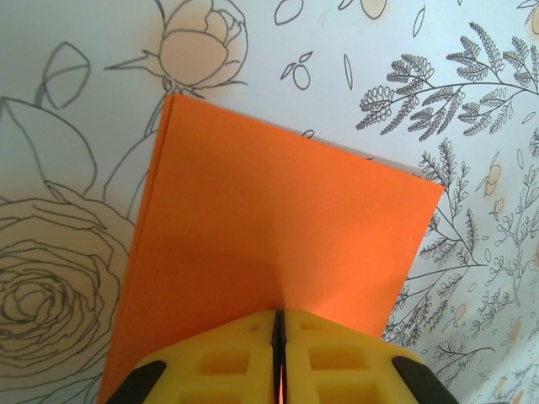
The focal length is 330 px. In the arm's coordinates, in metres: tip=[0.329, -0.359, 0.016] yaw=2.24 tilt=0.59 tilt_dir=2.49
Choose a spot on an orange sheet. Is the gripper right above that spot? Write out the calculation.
Orange sheet: pixel (261, 218)
Spot straight below the gripper: (278, 322)
Gap right in the image ≈ -0.005 m
Gap up in the image ≈ 0.034 m
Image right, in the arm's axes = (cos(yaw), sin(yaw)) = (cos(2.24), sin(2.24)) = (-0.620, 0.784)
Image up, in the arm's axes = (-sin(yaw), cos(yaw)) = (-0.784, -0.620)
Move = gap right * image right + gap up * image up = -0.005 * (-0.620, 0.784) + 0.034 * (-0.784, -0.620) = (-0.024, -0.025) m
Target = tip + move = (0.329, -0.359) + (-0.024, -0.025) = (0.305, -0.384) m
Distance to move = sqrt((-0.024)^2 + (-0.025)^2) = 0.035 m
Lined up (within 0.02 m)? 0.035 >= 0.02, so no
